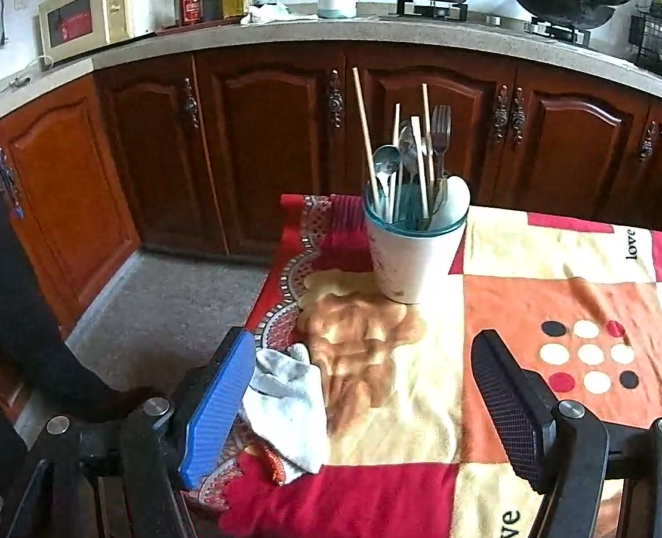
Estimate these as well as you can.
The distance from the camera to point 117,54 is 81.1 centimeters.
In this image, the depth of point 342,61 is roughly 76.1 centimeters.
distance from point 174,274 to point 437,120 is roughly 115.1 centimeters
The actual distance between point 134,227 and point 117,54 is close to 64.8 centimeters.
